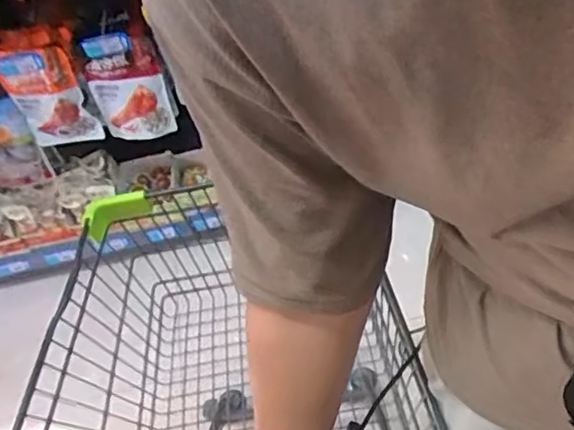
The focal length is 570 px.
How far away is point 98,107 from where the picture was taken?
150.8cm

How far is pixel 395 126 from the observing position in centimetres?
26.1

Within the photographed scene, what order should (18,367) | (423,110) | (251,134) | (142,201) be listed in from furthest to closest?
(18,367) → (142,201) → (251,134) → (423,110)

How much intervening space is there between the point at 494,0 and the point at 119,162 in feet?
5.353

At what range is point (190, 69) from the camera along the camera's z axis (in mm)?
292

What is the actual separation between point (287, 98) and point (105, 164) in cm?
150.1

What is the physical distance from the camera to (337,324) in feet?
1.459

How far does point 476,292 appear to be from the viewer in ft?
1.365

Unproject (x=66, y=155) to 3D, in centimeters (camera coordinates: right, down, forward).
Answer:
(-59.4, -15.9, 167.2)

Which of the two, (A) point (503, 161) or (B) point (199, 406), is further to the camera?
(B) point (199, 406)

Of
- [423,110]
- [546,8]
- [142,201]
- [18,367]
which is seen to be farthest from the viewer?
[18,367]

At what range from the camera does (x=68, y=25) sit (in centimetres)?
139.0

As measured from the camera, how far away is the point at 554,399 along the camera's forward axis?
1.190 ft

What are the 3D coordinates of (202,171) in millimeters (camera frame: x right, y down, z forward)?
(-241, -126, 1756)

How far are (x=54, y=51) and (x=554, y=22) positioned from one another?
4.453ft

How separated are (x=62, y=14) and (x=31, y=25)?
81 mm

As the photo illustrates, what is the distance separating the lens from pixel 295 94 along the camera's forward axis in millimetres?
268

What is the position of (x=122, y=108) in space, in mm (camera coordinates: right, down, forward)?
(-405, -266, 1521)

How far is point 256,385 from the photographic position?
503 mm

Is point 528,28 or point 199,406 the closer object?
point 528,28

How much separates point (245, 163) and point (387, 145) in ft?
0.311

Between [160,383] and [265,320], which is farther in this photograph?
[160,383]

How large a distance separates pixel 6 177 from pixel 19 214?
0.107 m
